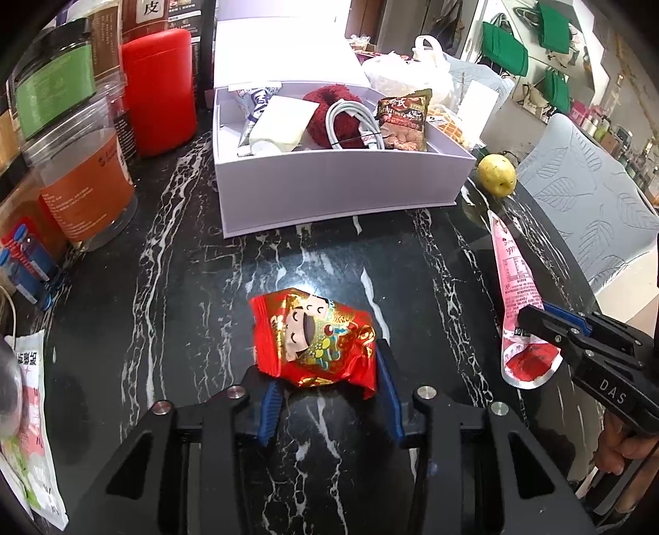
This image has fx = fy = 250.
### Suppose the image is cut down the middle and the two halves trade places. Would the pink pouch then sit in the right-hand half?
Options: yes | no
no

### To nest the pink pouch onto the red snack packet near column 313, row 338, which horizontal direction must the pink pouch move as the camera sees it: right or left?
Options: right | left
left

### In a depth image where larger numbers mean farther from the camera, which would have the smaller value, the pink pouch or the red snack packet near column 313, row 338?
Options: the pink pouch | the red snack packet
the red snack packet

